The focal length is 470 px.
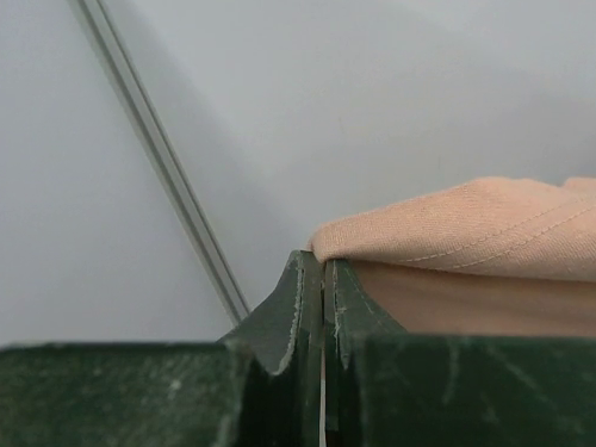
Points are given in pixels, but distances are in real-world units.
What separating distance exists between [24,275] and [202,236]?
312mm

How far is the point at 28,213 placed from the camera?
1.584 feet

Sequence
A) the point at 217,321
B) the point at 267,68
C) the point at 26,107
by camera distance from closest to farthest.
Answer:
1. the point at 26,107
2. the point at 267,68
3. the point at 217,321

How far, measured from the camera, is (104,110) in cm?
60.9

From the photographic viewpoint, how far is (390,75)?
1.990 ft

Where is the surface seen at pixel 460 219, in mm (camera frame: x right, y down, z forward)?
(51, -1, 144)

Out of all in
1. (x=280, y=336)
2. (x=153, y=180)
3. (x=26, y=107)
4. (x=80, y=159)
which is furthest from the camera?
(x=153, y=180)

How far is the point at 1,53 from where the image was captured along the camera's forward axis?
0.485 metres

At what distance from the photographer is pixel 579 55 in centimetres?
56.3

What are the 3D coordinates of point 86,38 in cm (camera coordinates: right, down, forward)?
(-26.5, -23.3, 59.5)

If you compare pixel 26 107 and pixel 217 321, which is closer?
pixel 26 107

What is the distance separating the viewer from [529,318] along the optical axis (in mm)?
156

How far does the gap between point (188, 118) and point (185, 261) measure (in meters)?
0.215

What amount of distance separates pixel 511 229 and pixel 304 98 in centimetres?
52.8

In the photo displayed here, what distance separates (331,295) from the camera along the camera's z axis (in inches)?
4.18

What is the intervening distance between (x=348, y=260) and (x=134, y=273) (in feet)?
1.678

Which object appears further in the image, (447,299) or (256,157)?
(256,157)

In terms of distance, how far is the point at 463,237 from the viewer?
5.62 inches

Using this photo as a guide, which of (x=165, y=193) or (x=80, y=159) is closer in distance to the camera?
(x=80, y=159)

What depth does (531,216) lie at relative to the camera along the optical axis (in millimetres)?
143

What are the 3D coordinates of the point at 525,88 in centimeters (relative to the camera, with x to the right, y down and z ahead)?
(30.3, -17.9, 59.5)

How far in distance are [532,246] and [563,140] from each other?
587 mm

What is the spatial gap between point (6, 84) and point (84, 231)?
0.554 feet
